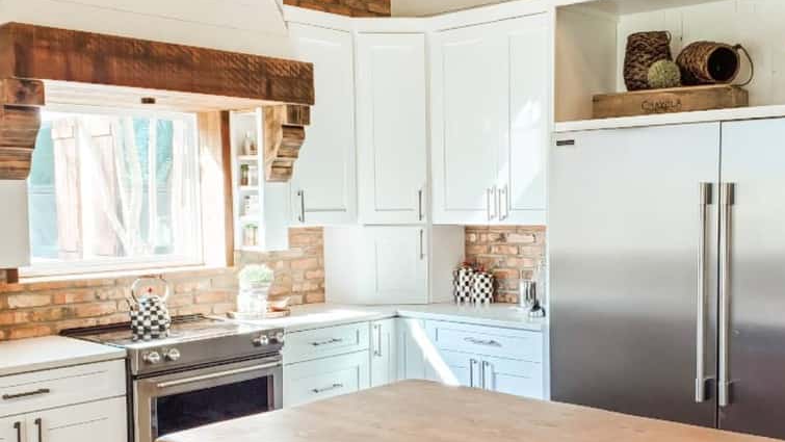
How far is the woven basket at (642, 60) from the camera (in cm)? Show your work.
Endpoints: (647, 31), (647, 89)
Physical span ≈ 28.0 cm
Span in pixels = 89 - 31 = 58 px
Focal length ≈ 880 px
Depth = focal length × physical span / span in pixels = 880 × 28.0 / 58 = 424.8 cm
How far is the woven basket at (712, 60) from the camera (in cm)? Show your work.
Endpoints: (676, 63), (741, 63)
Physical span ≈ 29.9 cm
Span in pixels = 741 - 676 = 65 px
Depth = focal length × physical span / span in pixels = 880 × 29.9 / 65 = 404.8 cm
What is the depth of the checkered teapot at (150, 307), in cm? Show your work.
Endpoints: (146, 276), (152, 339)
Physical span ≈ 30.0 cm
Span in pixels = √((152 - 146)² + (339 - 276)²) = 63 px
Depth = focal length × physical span / span in pixels = 880 × 30.0 / 63 = 419.0 cm
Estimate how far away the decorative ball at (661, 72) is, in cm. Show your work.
Endpoints: (646, 74), (680, 74)
Physical span ≈ 15.8 cm
Span in pixels = 680 - 646 = 34 px
Depth = focal length × physical span / span in pixels = 880 × 15.8 / 34 = 408.9 cm
